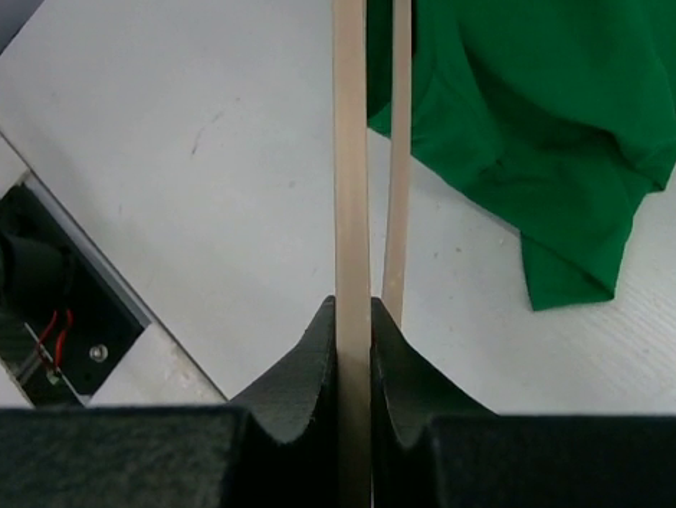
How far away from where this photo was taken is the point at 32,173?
521mm

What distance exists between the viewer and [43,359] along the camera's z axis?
472 millimetres

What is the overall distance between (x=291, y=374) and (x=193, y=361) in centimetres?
35.8

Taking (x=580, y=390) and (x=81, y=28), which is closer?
(x=580, y=390)

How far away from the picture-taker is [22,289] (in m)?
0.42

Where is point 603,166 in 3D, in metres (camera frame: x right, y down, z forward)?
(0.162, -0.054, 0.336)

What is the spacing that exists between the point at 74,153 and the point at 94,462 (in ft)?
1.76

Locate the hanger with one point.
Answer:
(350, 133)

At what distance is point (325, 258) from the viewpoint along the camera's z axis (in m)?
0.41

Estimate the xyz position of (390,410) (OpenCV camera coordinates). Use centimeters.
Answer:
(0.7, 2.1, 7.8)

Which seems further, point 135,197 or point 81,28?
point 81,28

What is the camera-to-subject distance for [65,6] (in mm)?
551

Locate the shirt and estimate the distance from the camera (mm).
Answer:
[551,61], 309 mm

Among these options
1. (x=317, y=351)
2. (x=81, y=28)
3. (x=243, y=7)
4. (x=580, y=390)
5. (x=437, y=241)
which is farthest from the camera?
(x=81, y=28)

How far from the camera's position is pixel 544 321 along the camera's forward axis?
0.35 meters

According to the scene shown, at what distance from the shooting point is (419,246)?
386 millimetres

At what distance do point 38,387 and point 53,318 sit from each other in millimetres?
60

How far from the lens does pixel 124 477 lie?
0.108 feet

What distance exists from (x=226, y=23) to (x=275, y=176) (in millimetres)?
151
